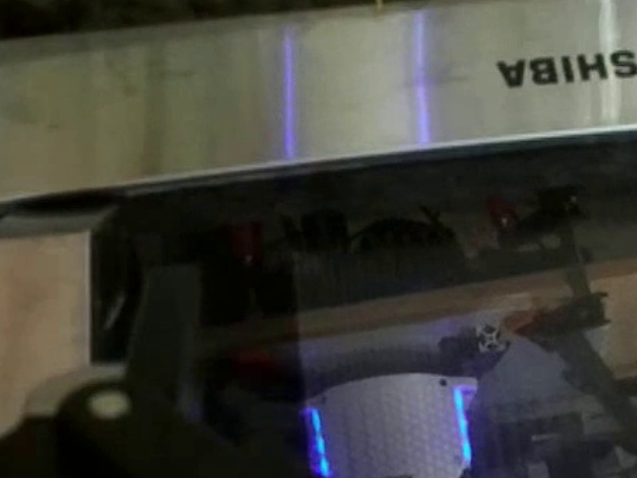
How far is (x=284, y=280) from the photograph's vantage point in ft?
0.784

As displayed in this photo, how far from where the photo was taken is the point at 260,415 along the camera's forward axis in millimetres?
228

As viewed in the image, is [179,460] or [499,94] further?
[499,94]

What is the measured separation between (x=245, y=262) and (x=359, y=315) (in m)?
0.029

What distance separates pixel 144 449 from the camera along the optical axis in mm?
107

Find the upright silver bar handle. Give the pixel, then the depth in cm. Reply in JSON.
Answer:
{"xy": [31, 312], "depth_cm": 19.5}

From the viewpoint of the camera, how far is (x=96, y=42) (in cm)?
25.6

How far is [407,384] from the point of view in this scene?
232 millimetres

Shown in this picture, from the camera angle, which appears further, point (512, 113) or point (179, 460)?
point (512, 113)

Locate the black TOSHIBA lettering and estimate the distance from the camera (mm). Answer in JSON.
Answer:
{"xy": [599, 69], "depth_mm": 252}

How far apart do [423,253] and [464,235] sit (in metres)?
0.011

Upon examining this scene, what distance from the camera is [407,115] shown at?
24.8 cm

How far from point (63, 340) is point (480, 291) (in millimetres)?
97

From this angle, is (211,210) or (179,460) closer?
(179,460)

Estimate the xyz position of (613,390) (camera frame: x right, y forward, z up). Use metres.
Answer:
(0.065, 0.232, -0.033)

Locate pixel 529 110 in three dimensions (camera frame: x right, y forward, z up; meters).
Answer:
(0.050, 0.248, 0.031)

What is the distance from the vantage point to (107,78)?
252 millimetres

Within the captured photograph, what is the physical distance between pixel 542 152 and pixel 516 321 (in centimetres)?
4.1

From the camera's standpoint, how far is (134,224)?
24.0cm
